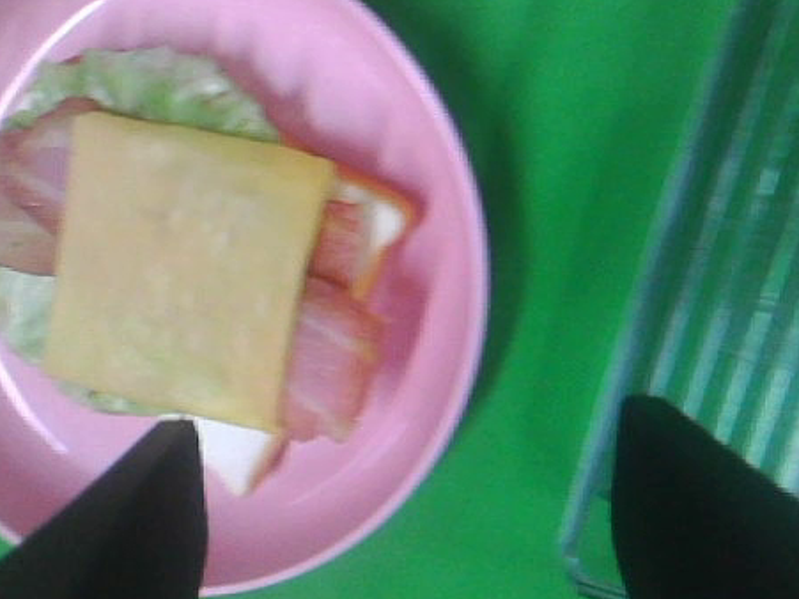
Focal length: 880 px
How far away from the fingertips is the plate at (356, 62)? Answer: 0.174 m
